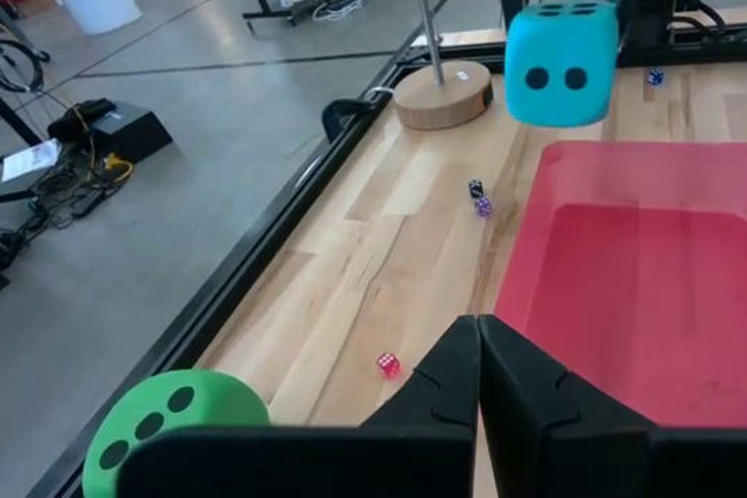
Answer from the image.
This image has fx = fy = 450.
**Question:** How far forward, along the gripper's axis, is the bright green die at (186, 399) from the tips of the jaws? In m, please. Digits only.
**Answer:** 0.134

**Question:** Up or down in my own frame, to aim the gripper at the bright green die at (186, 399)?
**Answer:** down

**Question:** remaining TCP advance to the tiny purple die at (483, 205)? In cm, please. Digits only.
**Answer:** 35.2

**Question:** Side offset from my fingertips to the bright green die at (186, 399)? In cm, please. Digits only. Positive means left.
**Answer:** 16.8

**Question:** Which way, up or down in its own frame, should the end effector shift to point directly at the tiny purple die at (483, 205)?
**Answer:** down

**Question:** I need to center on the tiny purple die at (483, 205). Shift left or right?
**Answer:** right

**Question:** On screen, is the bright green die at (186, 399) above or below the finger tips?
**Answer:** below

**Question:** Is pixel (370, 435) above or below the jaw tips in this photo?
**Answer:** below

